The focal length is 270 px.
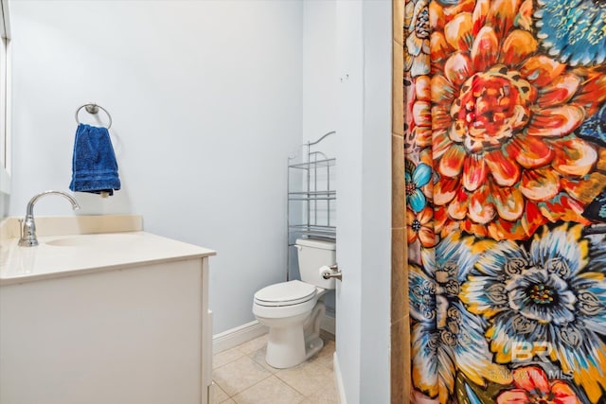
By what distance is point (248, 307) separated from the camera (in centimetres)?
202

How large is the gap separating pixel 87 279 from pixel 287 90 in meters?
2.03

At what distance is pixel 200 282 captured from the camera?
92 centimetres

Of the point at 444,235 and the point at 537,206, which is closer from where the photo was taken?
the point at 537,206

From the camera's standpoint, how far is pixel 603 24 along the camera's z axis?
59 centimetres

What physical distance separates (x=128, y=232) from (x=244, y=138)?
3.27 ft

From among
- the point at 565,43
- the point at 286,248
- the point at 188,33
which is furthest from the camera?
the point at 286,248

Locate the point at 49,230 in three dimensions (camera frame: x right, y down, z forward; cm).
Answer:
(-124, 14, 131)

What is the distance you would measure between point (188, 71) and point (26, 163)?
1008 millimetres

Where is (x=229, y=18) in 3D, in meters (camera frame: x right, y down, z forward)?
(-0.53, -1.33, 1.95)

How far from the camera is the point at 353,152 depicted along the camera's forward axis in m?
0.86

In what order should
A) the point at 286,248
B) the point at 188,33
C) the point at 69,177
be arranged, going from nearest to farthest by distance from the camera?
1. the point at 69,177
2. the point at 188,33
3. the point at 286,248

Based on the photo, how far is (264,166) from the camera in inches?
85.0

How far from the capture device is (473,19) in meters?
0.77

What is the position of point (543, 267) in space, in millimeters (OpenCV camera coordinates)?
(600, 163, 672)

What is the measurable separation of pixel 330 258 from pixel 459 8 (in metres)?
1.45

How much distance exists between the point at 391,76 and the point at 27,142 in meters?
1.64

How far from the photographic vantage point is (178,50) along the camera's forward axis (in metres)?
1.72

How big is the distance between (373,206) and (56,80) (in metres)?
1.67

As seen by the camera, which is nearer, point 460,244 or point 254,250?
point 460,244

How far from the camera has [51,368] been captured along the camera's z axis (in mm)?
668

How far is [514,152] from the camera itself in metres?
0.71
